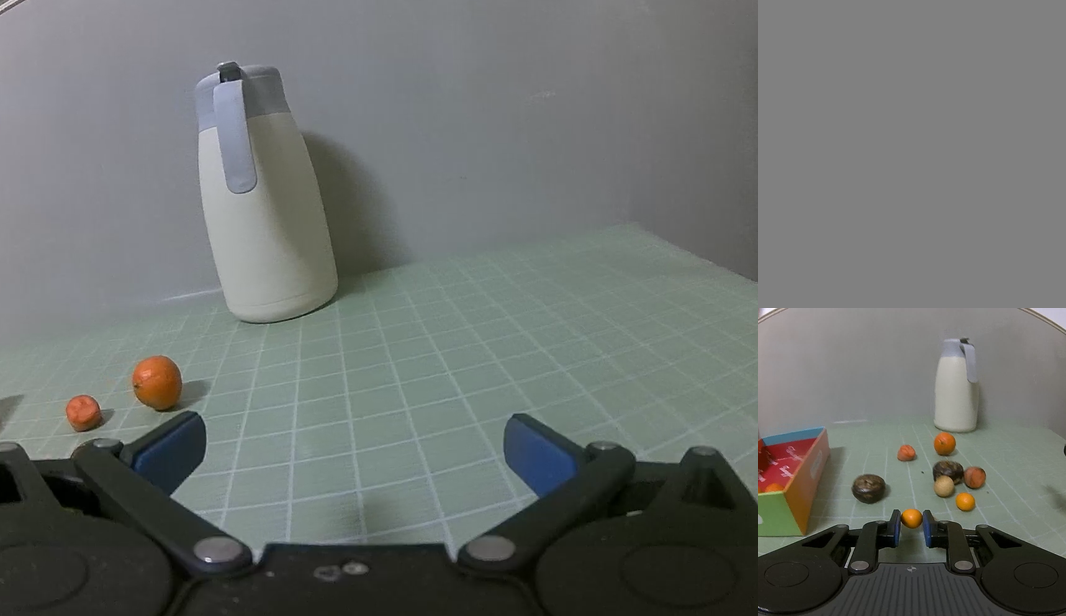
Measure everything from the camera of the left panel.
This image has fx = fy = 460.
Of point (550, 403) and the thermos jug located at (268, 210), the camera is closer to point (550, 403).
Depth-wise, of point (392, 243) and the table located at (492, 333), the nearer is the table located at (492, 333).
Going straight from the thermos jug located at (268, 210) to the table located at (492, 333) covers 23.9 cm.
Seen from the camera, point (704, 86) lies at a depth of 55.1 cm.
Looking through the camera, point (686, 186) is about 60.2 cm away.
